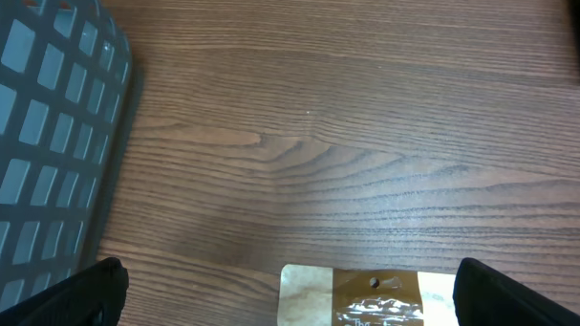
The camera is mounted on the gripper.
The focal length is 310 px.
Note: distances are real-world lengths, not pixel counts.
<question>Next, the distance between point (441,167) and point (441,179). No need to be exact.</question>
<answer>Approximately 10 mm.</answer>
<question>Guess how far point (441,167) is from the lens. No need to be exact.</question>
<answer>Approximately 275 mm.</answer>
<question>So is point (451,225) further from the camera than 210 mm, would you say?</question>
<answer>Yes.</answer>
